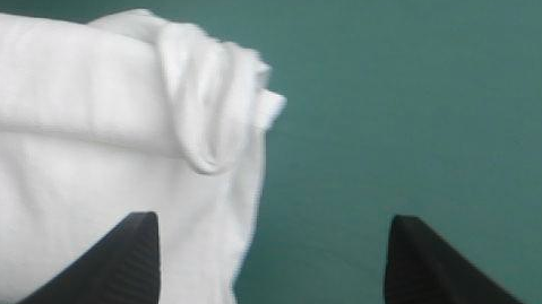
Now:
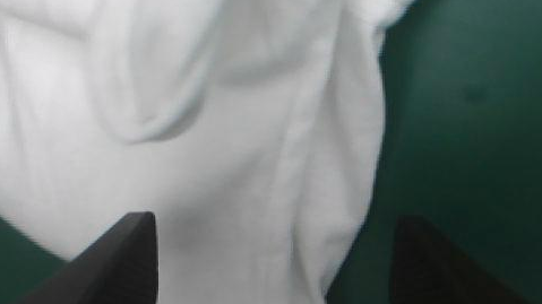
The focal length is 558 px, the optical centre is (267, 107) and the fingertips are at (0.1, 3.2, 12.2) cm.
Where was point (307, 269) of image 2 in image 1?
[224, 274]
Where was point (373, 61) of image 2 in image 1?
[261, 148]
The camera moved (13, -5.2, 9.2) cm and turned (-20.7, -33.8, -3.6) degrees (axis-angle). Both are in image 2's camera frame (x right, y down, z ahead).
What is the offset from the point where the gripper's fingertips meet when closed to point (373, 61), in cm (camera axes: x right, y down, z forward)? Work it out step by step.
In image 1: (261, 148)
Lens distortion: small
With the camera's turn undone = (261, 148) rotated by (20.7, 33.8, 3.6) degrees = (649, -66)
Disparity in x = 649 - 373 = 276 px
Pixels from centre = 649 - 267 = 382 px
Depth = (focal length × move right - pixels from centre × move ahead) / disparity = (558 × 13 - 382 × 9.2) / 276 = (7254 - 3514.4) / 276 = 3739.6 / 276 = 13.5 cm
Right of the camera = (x - centre x) × depth / focal length = (373 - 267) × 13.5 / 558 = 2.6 cm
Down from the camera = (y - centre y) × depth / focal length = (61 - 107) × 13.5 / 558 = -1.1 cm
From the fingertips = (right, down, depth) - fingertips = (2.6, -1.1, 13.5) - (0.1, 3.2, 12.2) = (2.5, -4.3, 1.3) cm
Would the fingertips close on that exact spot? no
